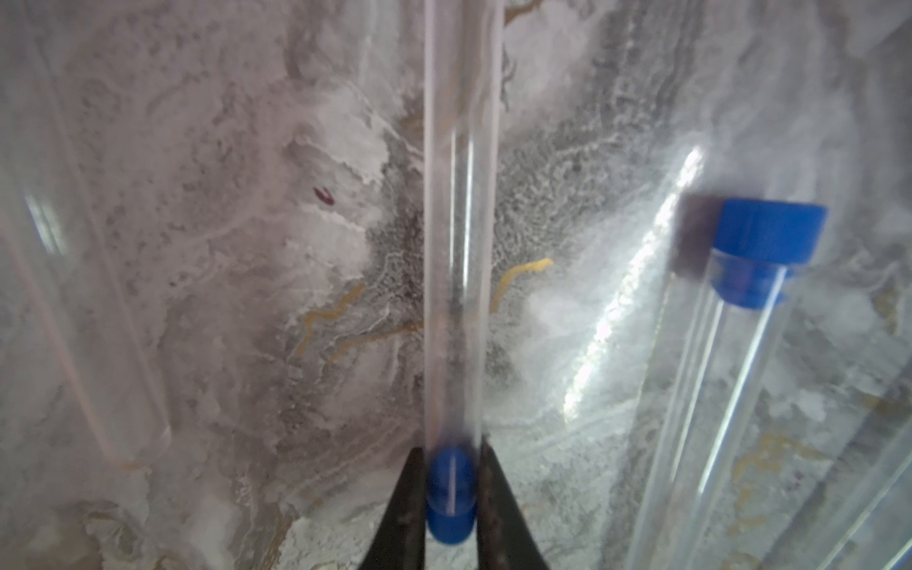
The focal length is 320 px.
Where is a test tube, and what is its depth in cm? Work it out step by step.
Location: (460, 271)
Edge pixels: (424, 271), (490, 272)
Size in the image = √((490 - 424)² + (272 - 271)²) = 66 px
True size ≈ 1.6 cm
Depth = focal length × true size / size in the image = 320 × 1.6 / 66 = 7.8 cm
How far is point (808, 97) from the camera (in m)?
0.065
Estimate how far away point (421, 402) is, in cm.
9.1
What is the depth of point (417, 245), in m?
0.077
